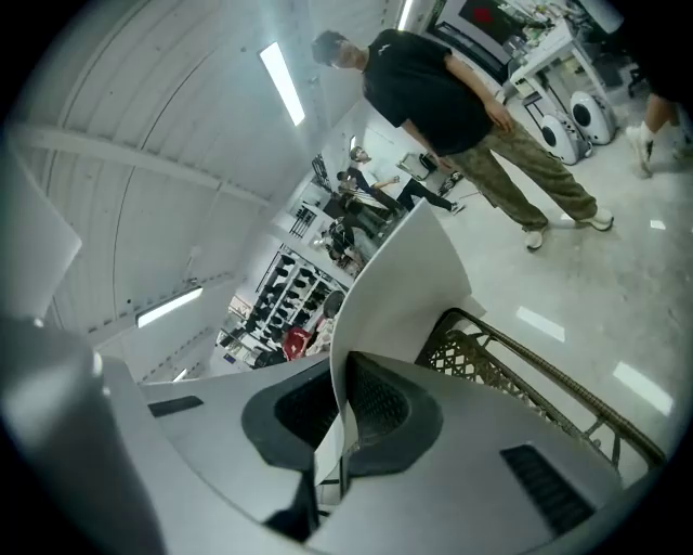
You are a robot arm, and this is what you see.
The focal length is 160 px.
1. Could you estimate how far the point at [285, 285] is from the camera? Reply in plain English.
3.02 m.
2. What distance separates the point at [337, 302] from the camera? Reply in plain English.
I'd say 2.84 m.
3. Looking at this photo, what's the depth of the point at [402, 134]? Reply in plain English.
It's about 3.03 m away.
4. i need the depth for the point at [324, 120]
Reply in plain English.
2.43 m from the camera.
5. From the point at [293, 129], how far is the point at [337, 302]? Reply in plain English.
~3.08 m
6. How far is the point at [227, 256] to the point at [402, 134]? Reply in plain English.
Best guess: 4.66 m.
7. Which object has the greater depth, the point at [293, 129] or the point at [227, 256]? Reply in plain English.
The point at [227, 256], by depth.
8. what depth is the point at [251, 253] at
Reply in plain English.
It's roughly 3.31 m from the lens.
